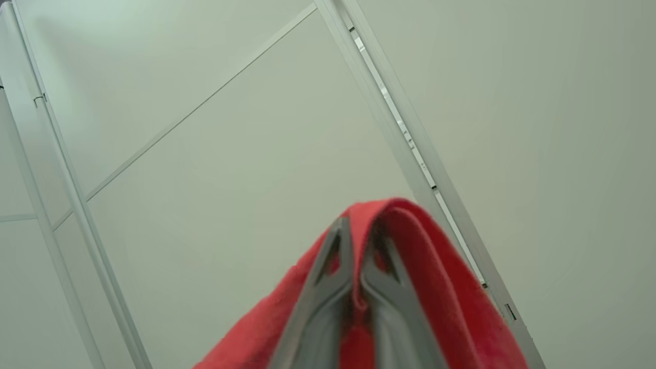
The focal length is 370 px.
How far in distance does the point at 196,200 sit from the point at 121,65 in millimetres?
395

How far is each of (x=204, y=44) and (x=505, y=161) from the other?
679 mm

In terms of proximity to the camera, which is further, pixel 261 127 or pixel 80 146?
pixel 80 146

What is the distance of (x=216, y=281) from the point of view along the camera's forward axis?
0.875m

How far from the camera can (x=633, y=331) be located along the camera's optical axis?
51.7cm

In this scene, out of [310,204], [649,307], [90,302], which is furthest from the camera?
[90,302]

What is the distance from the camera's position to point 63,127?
103.9 centimetres

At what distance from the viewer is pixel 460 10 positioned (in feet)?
2.094

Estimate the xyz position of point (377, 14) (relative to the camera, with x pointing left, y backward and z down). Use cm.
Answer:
(-9.3, -69.8, -31.7)

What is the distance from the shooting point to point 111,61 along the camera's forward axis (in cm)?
95.4

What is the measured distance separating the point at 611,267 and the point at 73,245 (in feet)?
4.046

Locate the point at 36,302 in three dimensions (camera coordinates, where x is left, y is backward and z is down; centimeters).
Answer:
(69.5, -88.2, 28.1)

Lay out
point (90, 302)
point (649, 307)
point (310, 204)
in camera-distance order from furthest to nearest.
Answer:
1. point (90, 302)
2. point (310, 204)
3. point (649, 307)

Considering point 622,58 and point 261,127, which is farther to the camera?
point 261,127

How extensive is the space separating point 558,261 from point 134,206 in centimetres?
94.0

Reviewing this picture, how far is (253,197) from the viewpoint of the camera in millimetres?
822

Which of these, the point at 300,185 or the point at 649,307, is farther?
the point at 300,185

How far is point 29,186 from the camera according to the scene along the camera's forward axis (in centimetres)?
96.6

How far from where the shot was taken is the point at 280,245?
2.634ft

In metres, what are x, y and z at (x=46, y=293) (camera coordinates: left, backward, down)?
(0.690, -0.908, 0.269)

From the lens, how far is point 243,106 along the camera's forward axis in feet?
2.685

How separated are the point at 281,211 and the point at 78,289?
67.4 centimetres

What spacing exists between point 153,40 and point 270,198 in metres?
0.481
